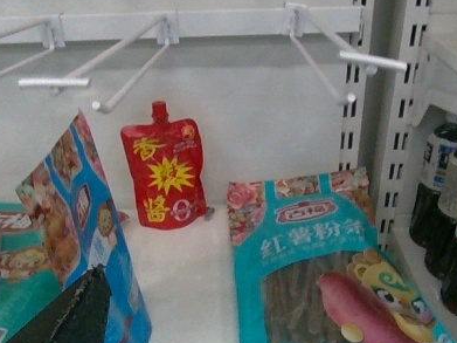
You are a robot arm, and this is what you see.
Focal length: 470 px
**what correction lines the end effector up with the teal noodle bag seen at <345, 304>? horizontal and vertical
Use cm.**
Move 7.9 centimetres right and 25.5 centimetres down.

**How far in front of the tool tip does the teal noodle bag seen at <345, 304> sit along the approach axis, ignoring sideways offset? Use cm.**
About 24.7 centimetres along the axis.

